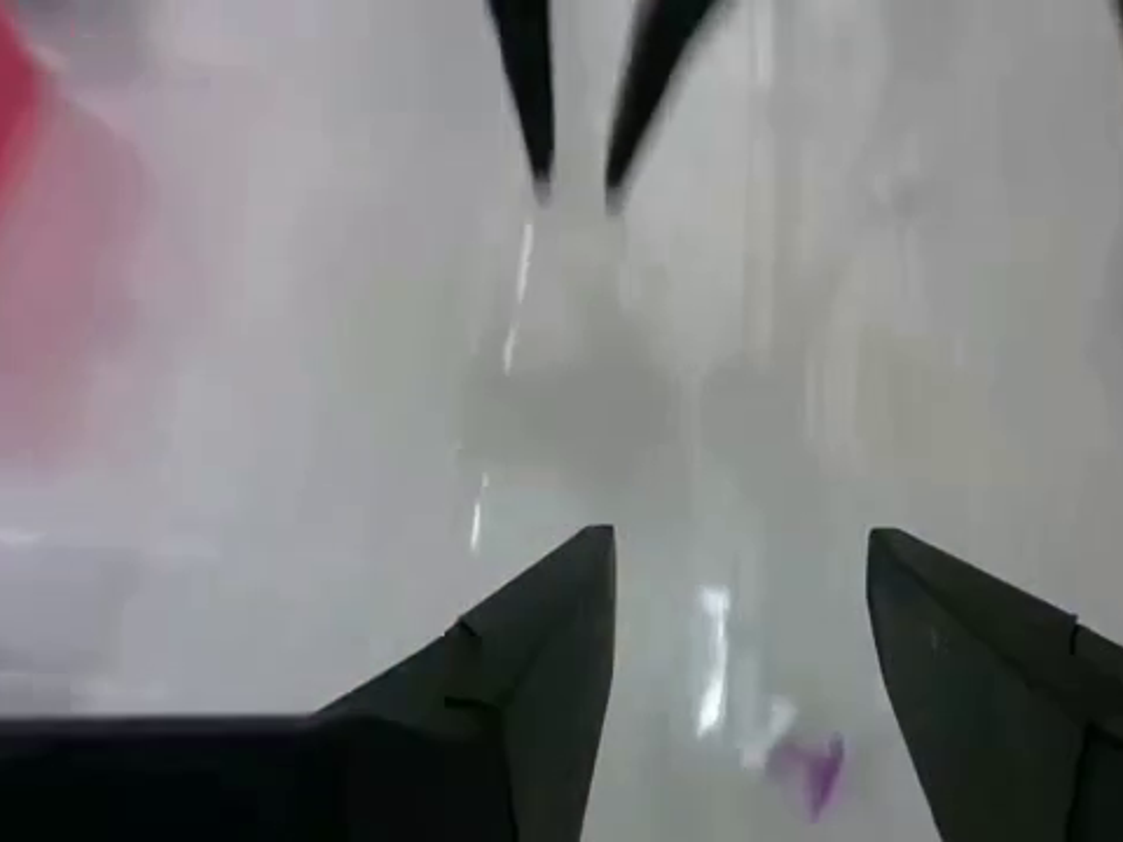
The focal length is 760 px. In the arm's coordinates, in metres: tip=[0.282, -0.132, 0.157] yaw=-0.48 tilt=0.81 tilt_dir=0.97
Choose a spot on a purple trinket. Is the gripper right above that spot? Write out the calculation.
Purple trinket: at (810, 765)
Where the gripper would land: (652, 692)
Error right in the image: about 0.052 m
Error up in the image: about -0.022 m
Image right, in the arm's axes = (cos(yaw), sin(yaw)) = (cos(-0.48), sin(-0.48)) = (0.887, -0.462)
Image up, in the arm's axes = (-sin(yaw), cos(yaw)) = (0.462, 0.887)
Move = error right * image right + error up * image up = 0.052 * (0.887, -0.462) + (-0.022) * (0.462, 0.887) = (0.036, -0.044) m
Goal = tip + move = (0.282, -0.132) + (0.036, -0.044) = (0.318, -0.176) m
Length of the move = sqrt(0.036^2 + (-0.044)^2) = 0.057 m
Lined up (within 0.02 m)? 0.057 >= 0.02, so no
